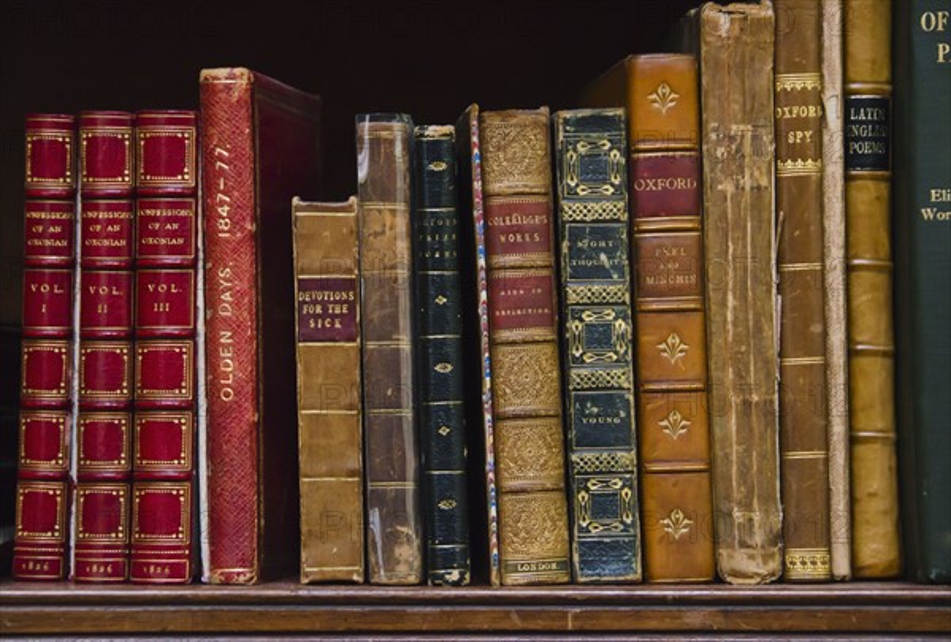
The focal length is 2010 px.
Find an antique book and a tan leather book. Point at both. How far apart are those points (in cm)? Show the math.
Antique book: pixel (666, 311), depth ≈ 74.7 cm
Tan leather book: pixel (527, 346), depth ≈ 74.6 cm
Difference across the image ≈ 5.3 cm
Depth difference = 74.7 − 74.6 = 0.1 cm
Straight-line distance = √(difference across the image² + depth difference²) = √(5.3² + 0.1²) = 5.3 cm
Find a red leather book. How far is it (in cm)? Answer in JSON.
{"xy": [252, 316], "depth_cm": 74.9}
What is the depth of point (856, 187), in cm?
75.0
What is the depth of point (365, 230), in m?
0.745
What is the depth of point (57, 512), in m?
0.757
